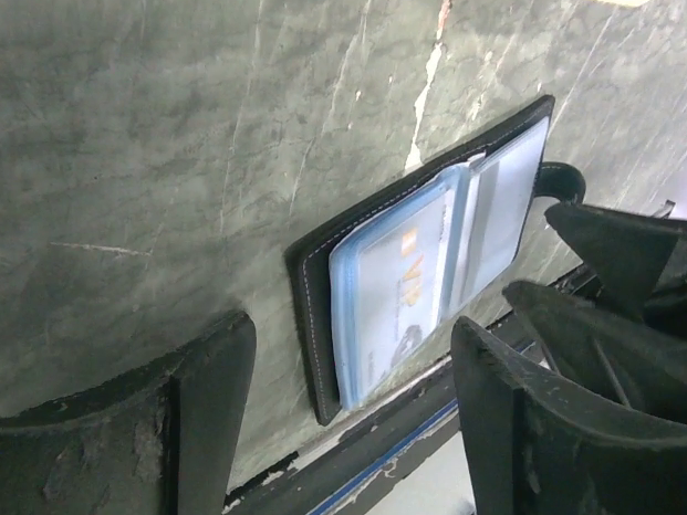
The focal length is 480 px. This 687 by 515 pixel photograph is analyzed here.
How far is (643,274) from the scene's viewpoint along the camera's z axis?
20.9cm

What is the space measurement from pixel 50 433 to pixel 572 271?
0.440 metres

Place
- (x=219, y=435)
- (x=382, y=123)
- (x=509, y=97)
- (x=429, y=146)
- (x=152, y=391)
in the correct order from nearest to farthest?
(x=152, y=391) < (x=219, y=435) < (x=382, y=123) < (x=429, y=146) < (x=509, y=97)

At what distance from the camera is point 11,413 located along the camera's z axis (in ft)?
0.373

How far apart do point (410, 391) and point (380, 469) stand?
5.8cm

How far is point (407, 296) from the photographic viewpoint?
20.0cm

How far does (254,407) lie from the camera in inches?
7.11

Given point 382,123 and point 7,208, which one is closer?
point 7,208

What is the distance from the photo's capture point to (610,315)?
0.560 feet

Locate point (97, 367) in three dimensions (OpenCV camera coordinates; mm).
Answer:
(-62, 28, 124)

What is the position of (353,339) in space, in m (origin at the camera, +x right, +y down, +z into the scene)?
(0.004, 0.032, 0.185)

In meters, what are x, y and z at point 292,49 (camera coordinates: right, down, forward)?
(-0.012, -0.051, 0.117)

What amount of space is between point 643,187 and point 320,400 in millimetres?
433

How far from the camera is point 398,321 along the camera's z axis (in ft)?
0.673

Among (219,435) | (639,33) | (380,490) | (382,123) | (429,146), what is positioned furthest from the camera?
(380,490)

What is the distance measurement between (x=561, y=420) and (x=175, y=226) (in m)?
0.095

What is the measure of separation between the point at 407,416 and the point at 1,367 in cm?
23.8

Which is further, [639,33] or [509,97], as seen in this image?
[639,33]

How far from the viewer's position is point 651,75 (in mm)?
316

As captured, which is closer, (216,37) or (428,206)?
(216,37)

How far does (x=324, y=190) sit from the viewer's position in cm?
14.9

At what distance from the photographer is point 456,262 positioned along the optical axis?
218 millimetres

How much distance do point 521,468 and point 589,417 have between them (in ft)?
0.053
